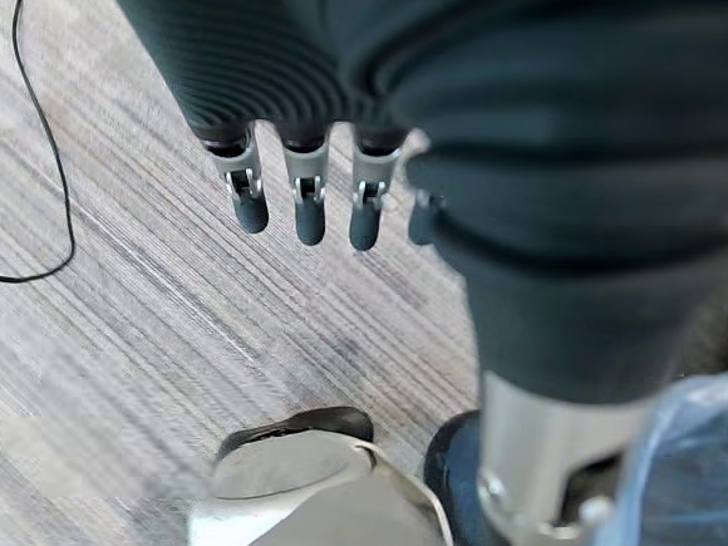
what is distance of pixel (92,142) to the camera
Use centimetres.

It's 52.6 cm away.

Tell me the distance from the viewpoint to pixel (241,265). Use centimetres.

Pixel (241,265) sits about 50.7 cm away.

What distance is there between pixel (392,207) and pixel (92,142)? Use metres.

Roughly 0.398 m.

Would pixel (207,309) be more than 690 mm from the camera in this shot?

No

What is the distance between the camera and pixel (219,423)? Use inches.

Roughly 18.0 in from the viewpoint.

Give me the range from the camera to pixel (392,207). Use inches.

I'd say 22.0 in.

